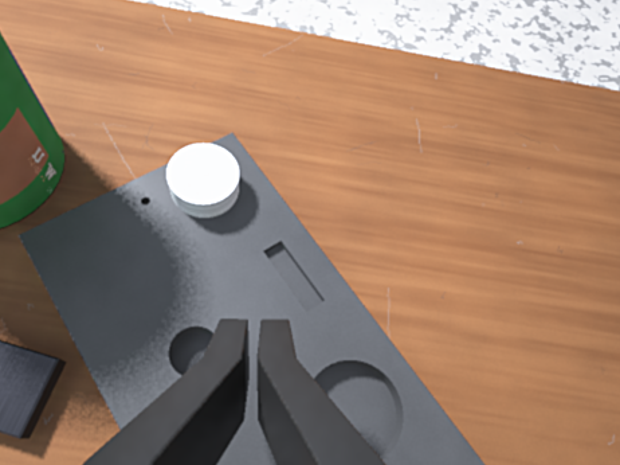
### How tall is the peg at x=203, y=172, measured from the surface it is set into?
13 mm

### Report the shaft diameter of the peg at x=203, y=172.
32 mm

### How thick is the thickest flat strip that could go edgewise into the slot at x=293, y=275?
10 mm

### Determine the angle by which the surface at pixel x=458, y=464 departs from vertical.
90°

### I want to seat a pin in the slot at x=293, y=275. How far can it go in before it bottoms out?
4 mm

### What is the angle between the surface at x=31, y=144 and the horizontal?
90°

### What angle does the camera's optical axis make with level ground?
63°

